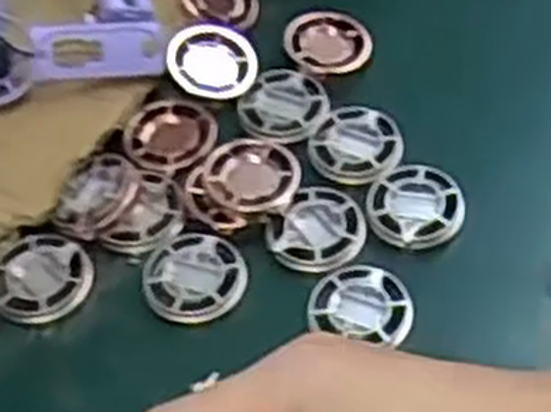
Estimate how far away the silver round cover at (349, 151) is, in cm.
47.3
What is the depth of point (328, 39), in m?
0.502
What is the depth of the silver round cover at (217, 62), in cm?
49.5
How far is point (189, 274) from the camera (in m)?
0.433
